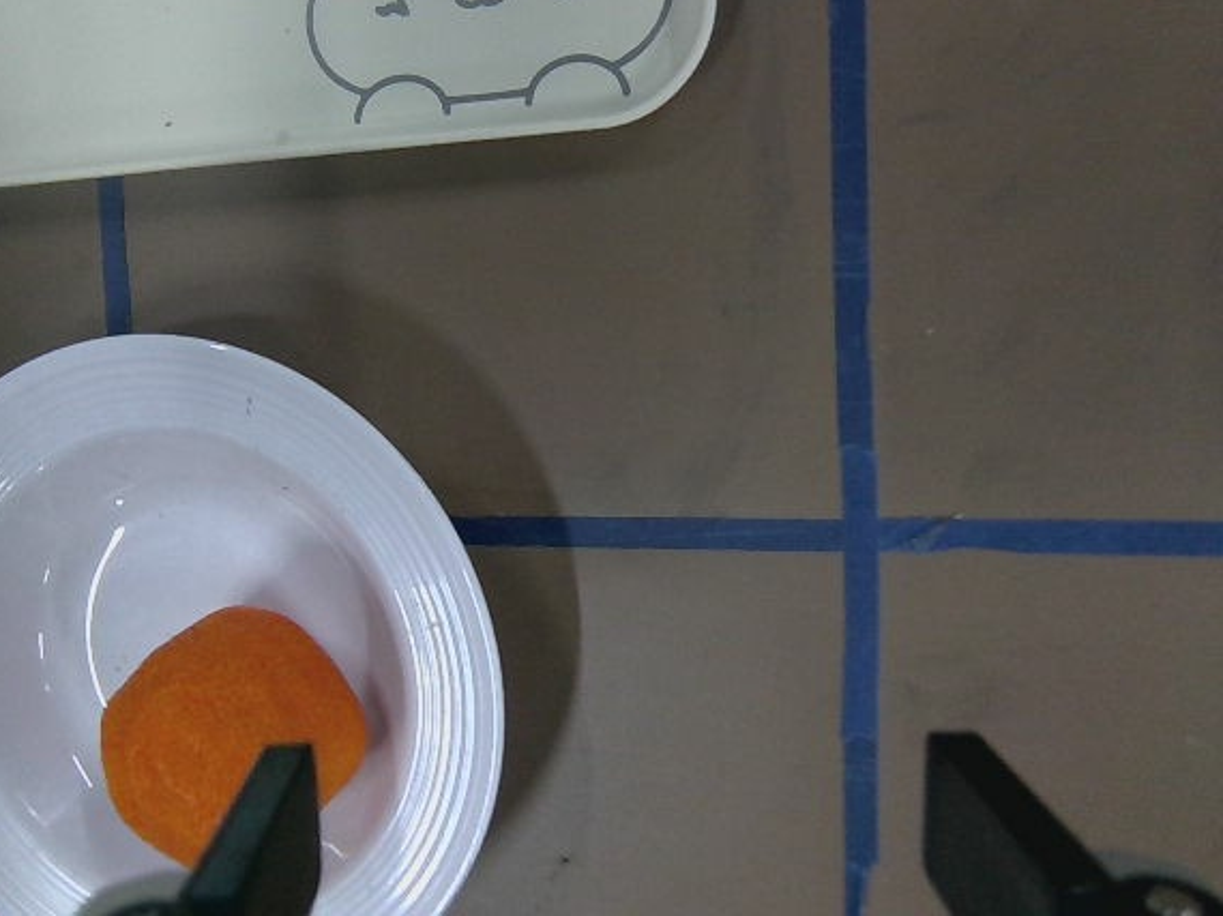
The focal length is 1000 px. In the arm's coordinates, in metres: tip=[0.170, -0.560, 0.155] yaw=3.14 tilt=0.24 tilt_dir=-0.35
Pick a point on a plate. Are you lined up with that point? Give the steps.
Plate: at (138, 485)
Where the gripper would land: (692, 573)
Gap right in the image: about -0.178 m
Gap up in the image: about 0.029 m
Image right, in the arm's axes = (cos(yaw), sin(yaw)) = (cos(3.14), sin(3.14)) = (-1.000, 0.002)
Image up, in the arm's axes = (-sin(yaw), cos(yaw)) = (-0.002, -1.000)
Move = gap right * image right + gap up * image up = -0.178 * (-1.000, 0.002) + 0.029 * (-0.002, -1.000) = (0.178, -0.029) m
New position = tip + move = (0.170, -0.560) + (0.178, -0.029) = (0.348, -0.589) m
Distance to move = sqrt(0.178^2 + (-0.029)^2) = 0.180 m
Lined up (within 0.02 m)? 0.180 >= 0.02, so no
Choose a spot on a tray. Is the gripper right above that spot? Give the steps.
Tray: at (99, 31)
Where the gripper would land: (692, 573)
Gap right in the image: about -0.190 m
Gap up in the image: about 0.180 m
Image right, in the arm's axes = (cos(yaw), sin(yaw)) = (cos(3.14), sin(3.14)) = (-1.000, 0.002)
Image up, in the arm's axes = (-sin(yaw), cos(yaw)) = (-0.002, -1.000)
Move = gap right * image right + gap up * image up = -0.190 * (-1.000, 0.002) + 0.180 * (-0.002, -1.000) = (0.190, -0.180) m
New position = tip + move = (0.170, -0.560) + (0.190, -0.180) = (0.360, -0.740) m
Distance to move = sqrt(0.190^2 + (-0.180)^2) = 0.262 m
Lined up (within 0.02 m)? 0.262 >= 0.02, so no
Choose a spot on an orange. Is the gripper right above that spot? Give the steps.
Orange: at (243, 681)
Where the gripper would land: (692, 573)
Gap right in the image: about -0.125 m
Gap up in the image: about -0.025 m
Image right, in the arm's axes = (cos(yaw), sin(yaw)) = (cos(3.14), sin(3.14)) = (-1.000, 0.002)
Image up, in the arm's axes = (-sin(yaw), cos(yaw)) = (-0.002, -1.000)
Move = gap right * image right + gap up * image up = -0.125 * (-1.000, 0.002) + (-0.025) * (-0.002, -1.000) = (0.125, 0.025) m
New position = tip + move = (0.170, -0.560) + (0.125, 0.025) = (0.295, -0.535) m
Distance to move = sqrt(0.125^2 + 0.025^2) = 0.127 m
Lined up (within 0.02 m)? 0.127 >= 0.02, so no
